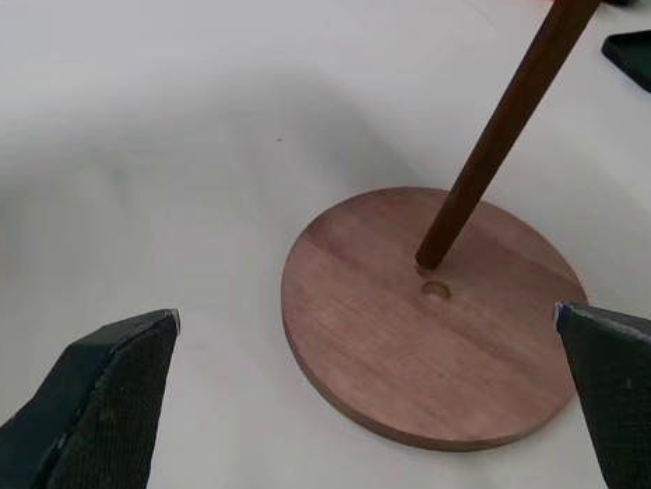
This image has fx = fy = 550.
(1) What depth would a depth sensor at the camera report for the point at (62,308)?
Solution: Approximately 23.3 cm.
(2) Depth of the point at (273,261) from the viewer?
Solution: Approximately 25.9 cm.
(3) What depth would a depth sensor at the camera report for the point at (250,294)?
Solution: Approximately 24.6 cm.
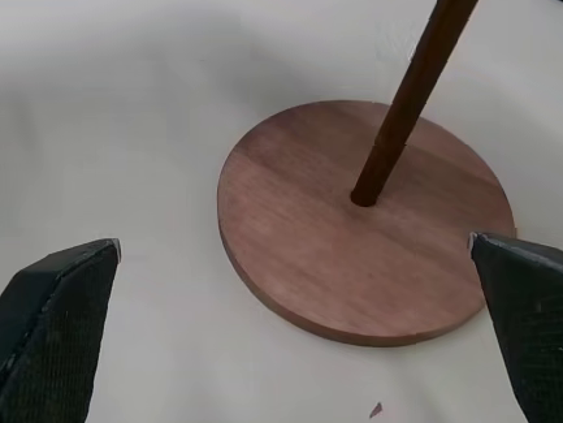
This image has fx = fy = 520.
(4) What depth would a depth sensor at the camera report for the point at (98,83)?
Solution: Approximately 28.9 cm.
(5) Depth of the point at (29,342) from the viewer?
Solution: Approximately 6.2 cm.
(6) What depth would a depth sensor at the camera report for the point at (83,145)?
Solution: Approximately 25.9 cm.
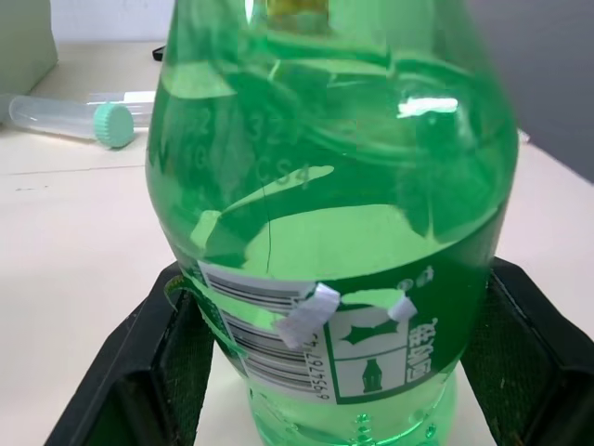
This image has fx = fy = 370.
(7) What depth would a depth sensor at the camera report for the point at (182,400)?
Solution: Approximately 6.7 cm.
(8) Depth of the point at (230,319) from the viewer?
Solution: Approximately 6.1 cm.
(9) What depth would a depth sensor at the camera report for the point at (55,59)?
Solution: Approximately 46.4 cm.
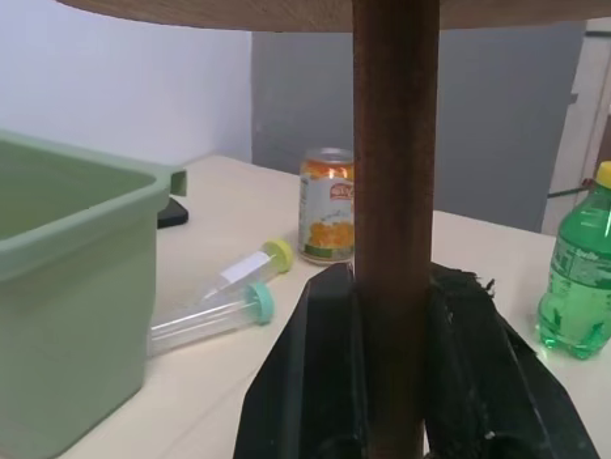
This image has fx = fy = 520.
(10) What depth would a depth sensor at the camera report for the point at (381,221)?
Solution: Approximately 7.6 cm.
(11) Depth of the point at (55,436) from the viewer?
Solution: Approximately 29.1 cm.
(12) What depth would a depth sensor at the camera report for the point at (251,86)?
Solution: Approximately 92.1 cm.
